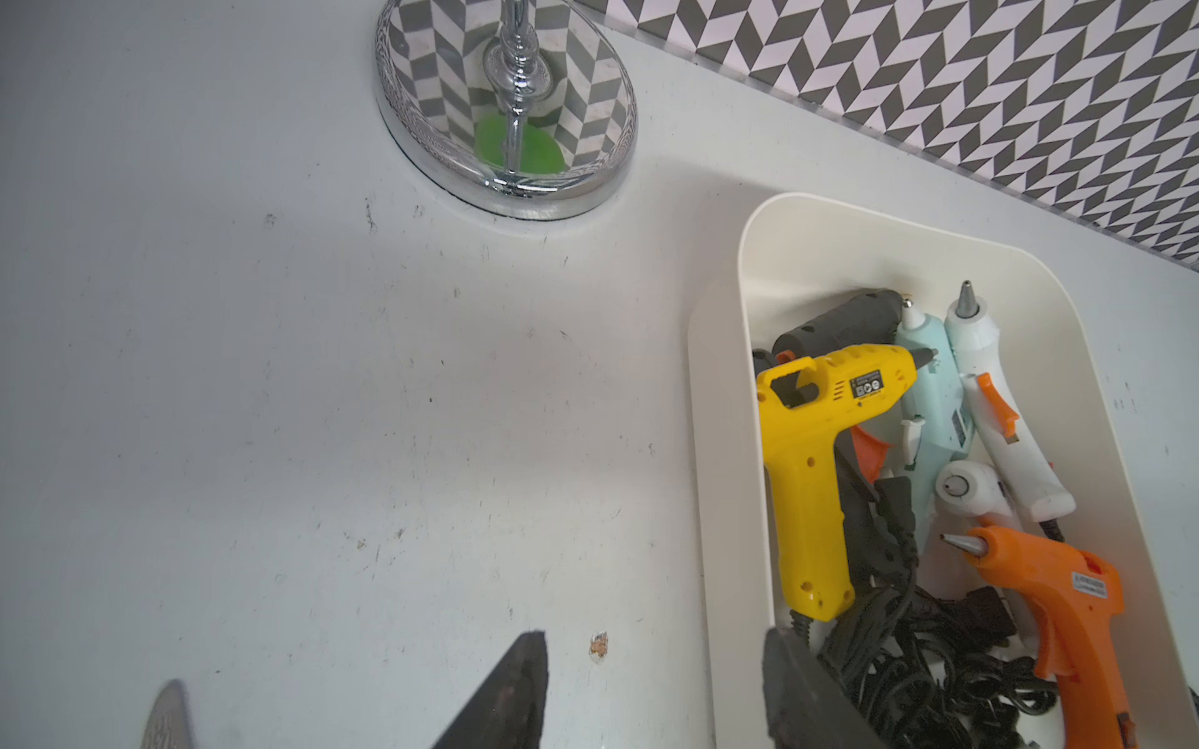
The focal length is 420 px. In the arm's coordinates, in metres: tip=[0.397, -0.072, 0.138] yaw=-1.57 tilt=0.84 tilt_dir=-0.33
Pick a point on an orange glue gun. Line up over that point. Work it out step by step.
Orange glue gun: pixel (1068, 583)
Where the gripper would land: (533, 574)
Offset right in the picture ≈ 0.258 m
Offset up in the picture ≈ -0.006 m
Picture right, in the arm's axes = (cos(yaw), sin(yaw)) = (cos(-1.57), sin(-1.57)) = (0.001, -1.000)
Picture up, in the arm's axes = (-sin(yaw), cos(yaw)) = (1.000, 0.001)
Move = offset right × picture right + offset up × picture up = 0.258 × (0.001, -1.000) + (-0.006) × (1.000, 0.001) = (-0.006, -0.258) m
Goal = tip + move = (0.397, -0.072) + (-0.006, -0.258) = (0.391, -0.330) m
Length of the move = √((-0.006)² + (-0.258)²) = 0.258 m
Lined up to begin with (within 0.02 m)? 0.258 ≥ 0.02, so no
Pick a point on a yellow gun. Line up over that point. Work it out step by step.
Yellow gun: pixel (851, 383)
Where the gripper would land: (533, 574)
Offset right in the picture ≈ 0.149 m
Offset up in the picture ≈ 0.086 m
Picture right, in the arm's axes = (cos(yaw), sin(yaw)) = (cos(-1.57), sin(-1.57)) = (0.001, -1.000)
Picture up, in the arm's axes = (-sin(yaw), cos(yaw)) = (1.000, 0.001)
Move = offset right × picture right + offset up × picture up = 0.149 × (0.001, -1.000) + 0.086 × (1.000, 0.001) = (0.086, -0.149) m
Goal = tip + move = (0.397, -0.072) + (0.086, -0.149) = (0.483, -0.221) m
Length of the move = √(0.086² + (-0.149)²) = 0.172 m
Lined up to begin with (within 0.02 m)? 0.172 ≥ 0.02, so no
